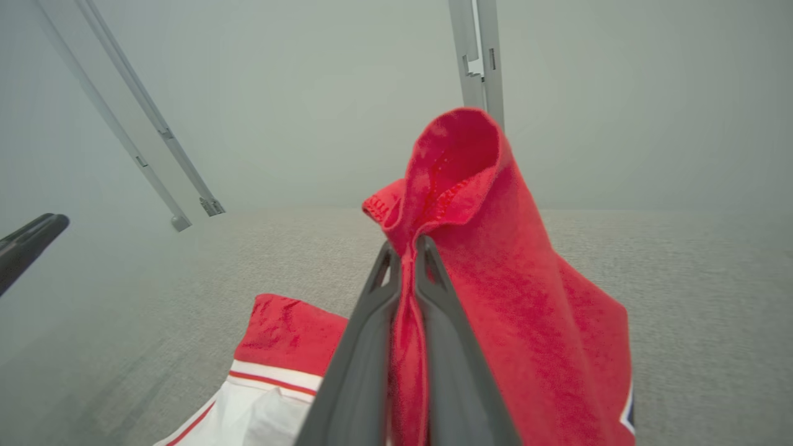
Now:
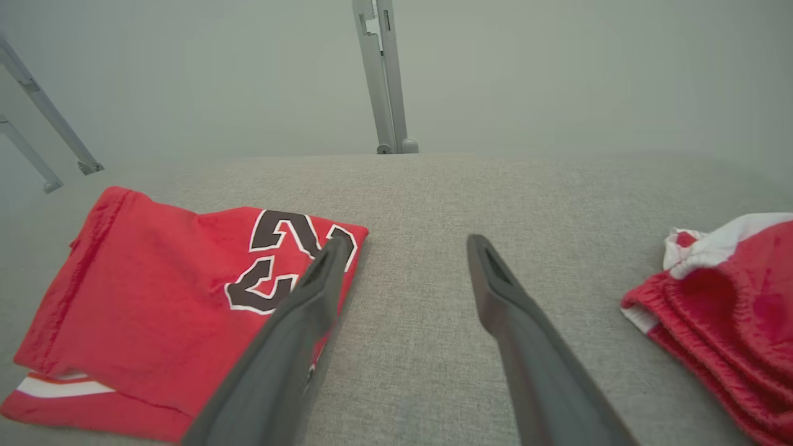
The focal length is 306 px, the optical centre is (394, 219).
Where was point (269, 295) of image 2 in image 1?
hidden
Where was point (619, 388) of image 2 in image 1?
out of view
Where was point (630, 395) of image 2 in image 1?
out of view
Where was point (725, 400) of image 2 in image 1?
out of view
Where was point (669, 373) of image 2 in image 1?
out of view
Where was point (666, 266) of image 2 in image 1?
out of view
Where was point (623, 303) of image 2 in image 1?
out of view
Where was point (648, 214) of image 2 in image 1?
out of view
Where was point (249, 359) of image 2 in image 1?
on the gripper
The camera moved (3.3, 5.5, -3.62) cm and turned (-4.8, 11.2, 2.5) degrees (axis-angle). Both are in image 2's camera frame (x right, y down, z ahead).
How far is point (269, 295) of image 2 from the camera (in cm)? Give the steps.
Same point in image 1: hidden, so can't triangulate
Depth ≈ 19.3 cm
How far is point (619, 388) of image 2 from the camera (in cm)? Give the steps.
Same point in image 1: out of view, so can't triangulate
Depth ≈ 15.8 cm
